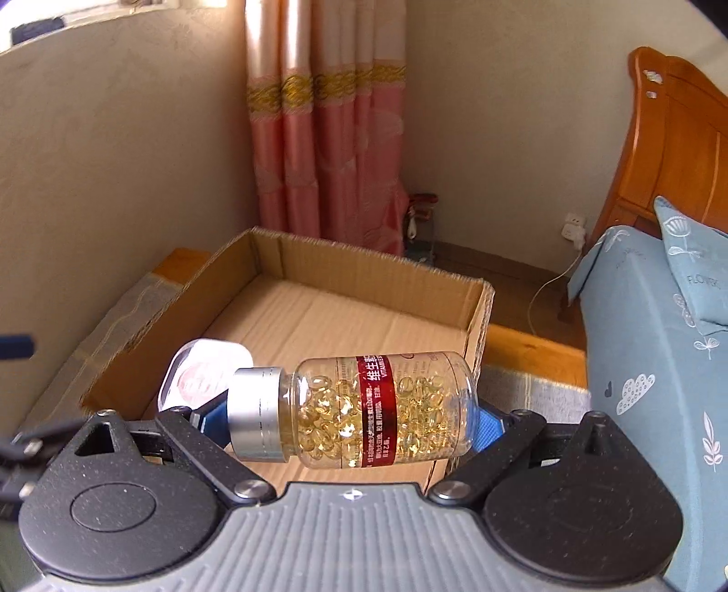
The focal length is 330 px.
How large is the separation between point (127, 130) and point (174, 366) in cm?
31.9

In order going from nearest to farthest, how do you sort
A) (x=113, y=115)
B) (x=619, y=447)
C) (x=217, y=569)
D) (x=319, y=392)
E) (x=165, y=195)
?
1. (x=217, y=569)
2. (x=619, y=447)
3. (x=319, y=392)
4. (x=113, y=115)
5. (x=165, y=195)

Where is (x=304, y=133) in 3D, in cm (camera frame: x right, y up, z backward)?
(-7.7, 29.1, -49.3)

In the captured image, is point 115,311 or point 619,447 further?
point 115,311

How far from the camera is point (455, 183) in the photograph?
1.12 meters

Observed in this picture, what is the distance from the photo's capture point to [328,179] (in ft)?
2.02

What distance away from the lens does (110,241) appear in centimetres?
34.8

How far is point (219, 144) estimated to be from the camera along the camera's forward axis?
0.49m

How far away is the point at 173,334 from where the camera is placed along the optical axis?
27.5 centimetres

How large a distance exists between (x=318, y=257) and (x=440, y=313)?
0.13 meters

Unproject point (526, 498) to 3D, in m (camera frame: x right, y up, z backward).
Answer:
(0.032, -0.034, -0.050)

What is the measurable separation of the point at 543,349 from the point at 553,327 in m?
0.93

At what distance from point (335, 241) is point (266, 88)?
0.36 m

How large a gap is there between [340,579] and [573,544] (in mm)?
37

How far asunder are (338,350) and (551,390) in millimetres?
214

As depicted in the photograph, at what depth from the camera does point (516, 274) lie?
1.26 metres

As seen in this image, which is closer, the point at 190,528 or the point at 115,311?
the point at 190,528

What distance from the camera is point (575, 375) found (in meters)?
0.30

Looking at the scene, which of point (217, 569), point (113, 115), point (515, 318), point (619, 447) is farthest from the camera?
point (515, 318)

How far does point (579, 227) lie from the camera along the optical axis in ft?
3.31

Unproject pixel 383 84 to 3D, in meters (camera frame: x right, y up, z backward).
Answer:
(0.078, 0.558, -0.695)

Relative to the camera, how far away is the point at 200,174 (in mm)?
478

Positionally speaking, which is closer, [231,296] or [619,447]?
[619,447]
